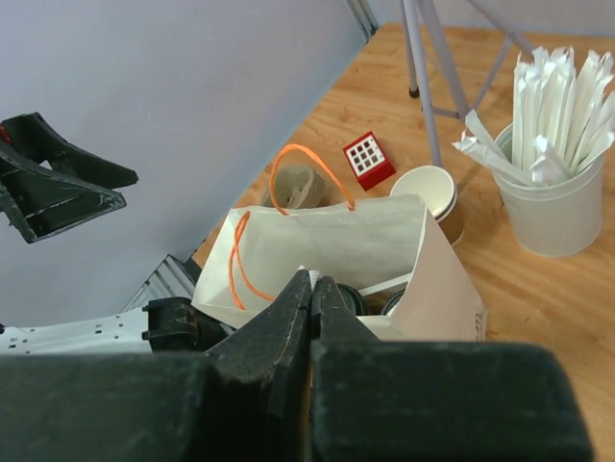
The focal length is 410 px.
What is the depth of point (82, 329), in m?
0.579
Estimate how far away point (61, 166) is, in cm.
44.5
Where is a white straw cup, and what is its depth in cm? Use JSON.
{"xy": [554, 212], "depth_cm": 43.6}
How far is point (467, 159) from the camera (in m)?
0.659
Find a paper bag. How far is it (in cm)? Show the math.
Pixel: (376, 243)
Opposite edges: (203, 267), (463, 267)
Size in pixels = 463 - 203 = 260 px
Actual size ≈ 25.7 cm
Distance from the camera = focal length · actual size / size in pixels = 410 · 25.7 / 260 = 40.5 cm
